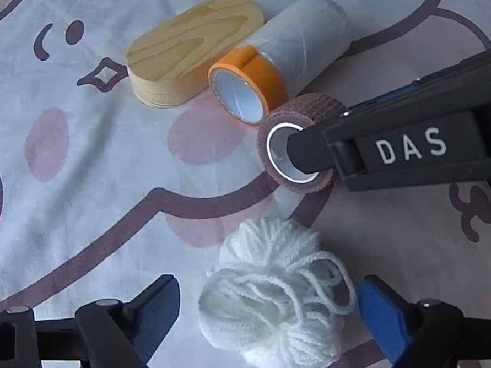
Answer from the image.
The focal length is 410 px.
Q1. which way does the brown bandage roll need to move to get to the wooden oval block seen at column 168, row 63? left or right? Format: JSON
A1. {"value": "left"}

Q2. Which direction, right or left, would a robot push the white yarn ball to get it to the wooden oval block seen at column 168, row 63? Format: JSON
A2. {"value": "left"}

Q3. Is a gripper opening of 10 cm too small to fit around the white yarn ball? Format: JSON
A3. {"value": false}

